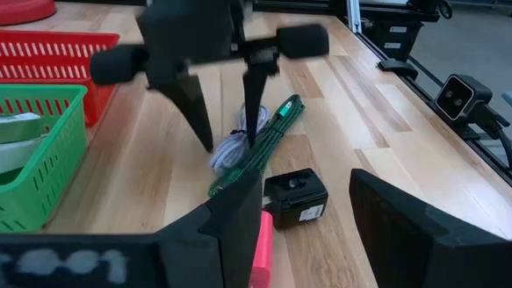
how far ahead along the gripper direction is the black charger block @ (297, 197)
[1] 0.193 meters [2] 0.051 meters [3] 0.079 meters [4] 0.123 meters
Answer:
[3]
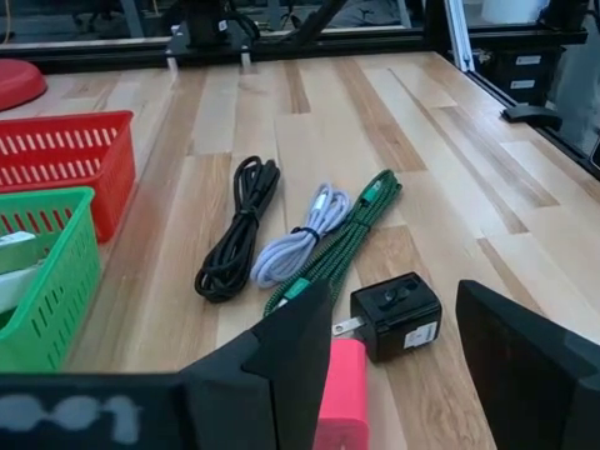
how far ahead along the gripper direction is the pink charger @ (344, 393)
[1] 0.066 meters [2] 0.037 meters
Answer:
[2]
